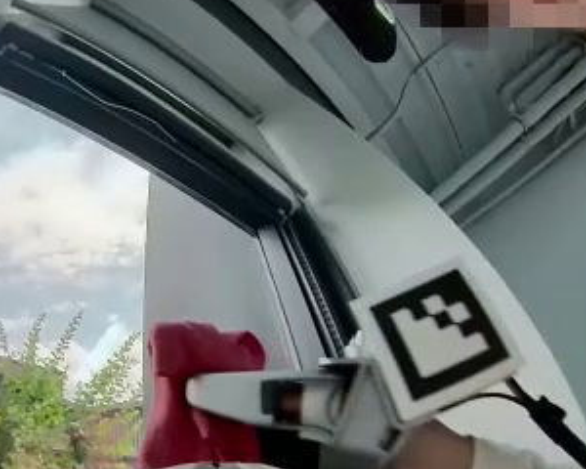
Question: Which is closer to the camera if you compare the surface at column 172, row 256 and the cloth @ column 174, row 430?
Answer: cloth @ column 174, row 430

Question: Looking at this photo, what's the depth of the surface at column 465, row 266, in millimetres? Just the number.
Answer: 150

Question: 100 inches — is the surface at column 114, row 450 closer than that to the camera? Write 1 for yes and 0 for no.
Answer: 1

